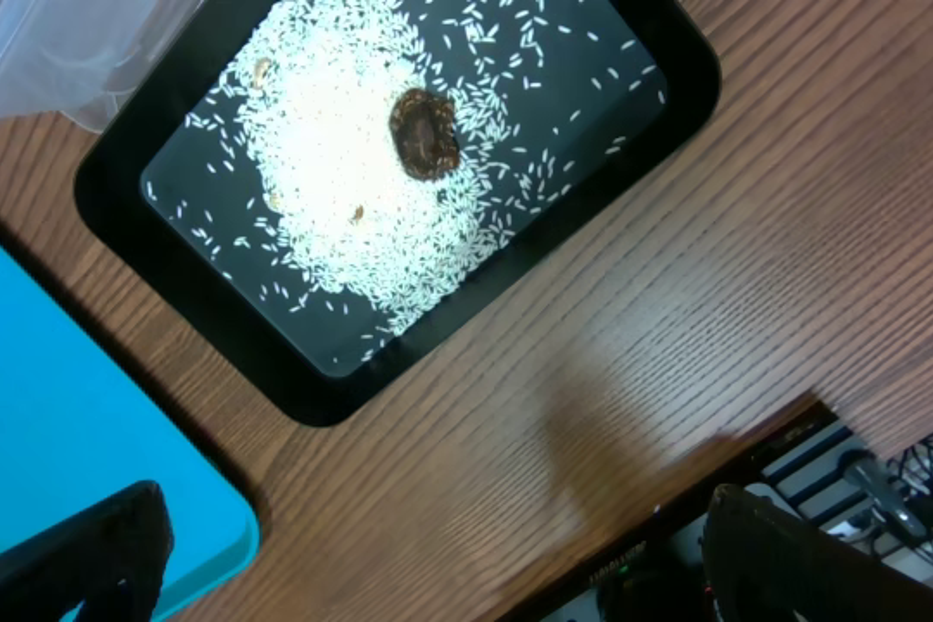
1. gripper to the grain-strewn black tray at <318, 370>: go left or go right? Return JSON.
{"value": "left"}
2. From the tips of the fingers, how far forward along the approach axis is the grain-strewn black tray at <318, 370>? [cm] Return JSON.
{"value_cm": 23}
